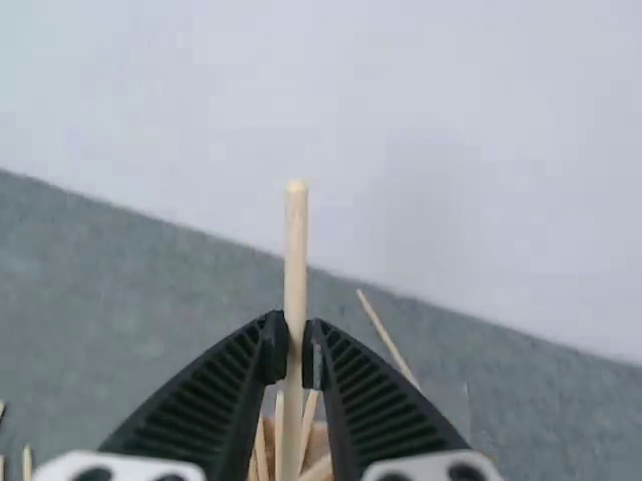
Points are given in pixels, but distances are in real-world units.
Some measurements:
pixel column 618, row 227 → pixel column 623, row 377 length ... 8 in
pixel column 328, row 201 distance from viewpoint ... 20 in
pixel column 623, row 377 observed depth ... 21 in
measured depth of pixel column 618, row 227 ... 18 in
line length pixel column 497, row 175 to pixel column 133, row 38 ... 14 in
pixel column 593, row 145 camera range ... 16 in
